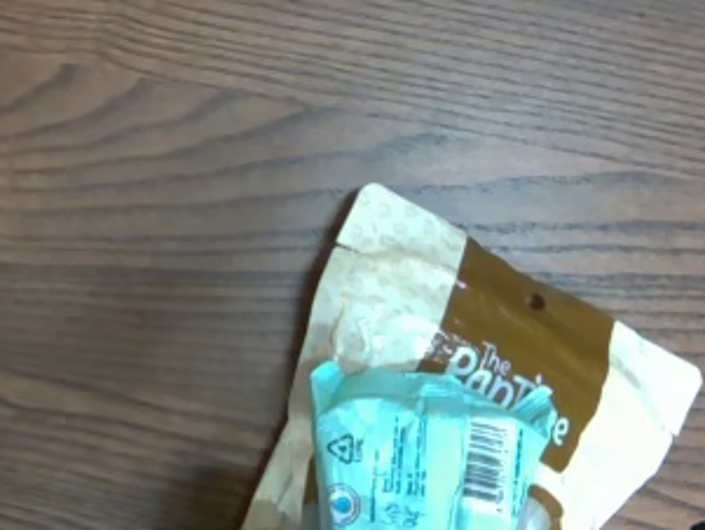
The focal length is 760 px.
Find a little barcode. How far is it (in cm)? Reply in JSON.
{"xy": [490, 432], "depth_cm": 24.5}
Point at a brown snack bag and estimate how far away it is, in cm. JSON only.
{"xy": [422, 308], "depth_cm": 26.2}
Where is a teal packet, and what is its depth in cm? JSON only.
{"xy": [427, 453], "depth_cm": 24.3}
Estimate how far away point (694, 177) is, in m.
0.297
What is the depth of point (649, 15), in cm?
29.7
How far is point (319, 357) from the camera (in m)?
0.275
